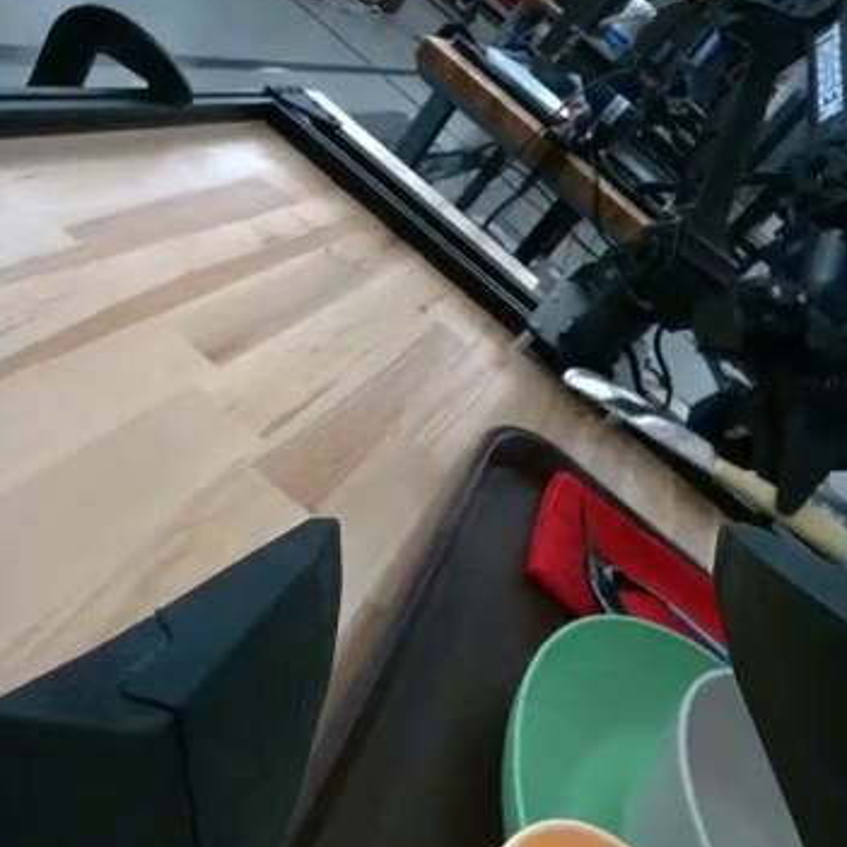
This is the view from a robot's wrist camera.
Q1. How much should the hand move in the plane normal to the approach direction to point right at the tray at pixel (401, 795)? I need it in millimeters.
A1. left 36 mm and down 181 mm

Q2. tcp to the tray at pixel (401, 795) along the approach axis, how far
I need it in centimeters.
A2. 14 cm

